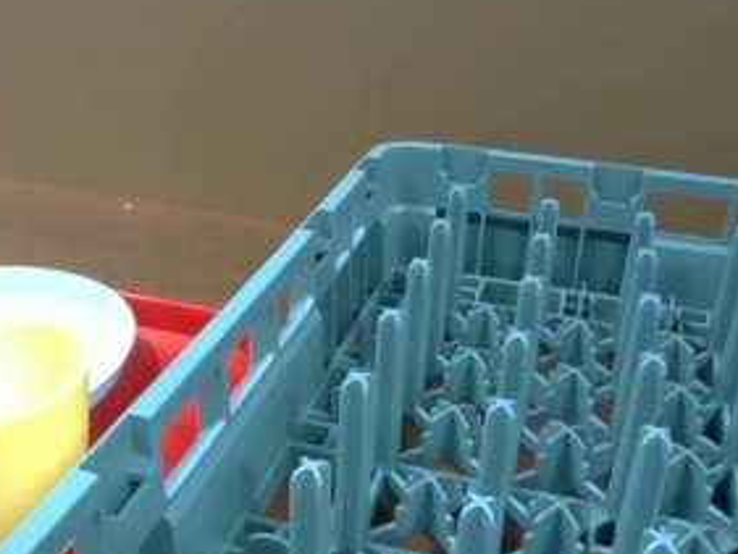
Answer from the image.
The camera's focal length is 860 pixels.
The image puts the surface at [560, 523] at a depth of 341 mm.
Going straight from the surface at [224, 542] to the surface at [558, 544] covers 132 mm.
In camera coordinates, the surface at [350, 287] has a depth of 470 mm.
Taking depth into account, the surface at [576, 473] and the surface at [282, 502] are 131 mm apart.
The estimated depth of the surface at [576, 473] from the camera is 382 mm.
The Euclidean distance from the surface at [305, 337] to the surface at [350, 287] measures 73 mm.
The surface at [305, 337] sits 403 mm from the camera.
